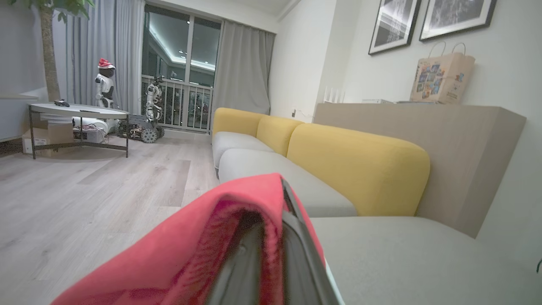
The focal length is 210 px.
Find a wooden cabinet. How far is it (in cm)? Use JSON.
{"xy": [424, 127], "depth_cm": 104.1}
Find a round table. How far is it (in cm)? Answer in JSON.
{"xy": [76, 112], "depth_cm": 175.1}
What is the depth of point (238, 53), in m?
3.50
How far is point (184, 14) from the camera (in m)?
3.51
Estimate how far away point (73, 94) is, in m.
2.82
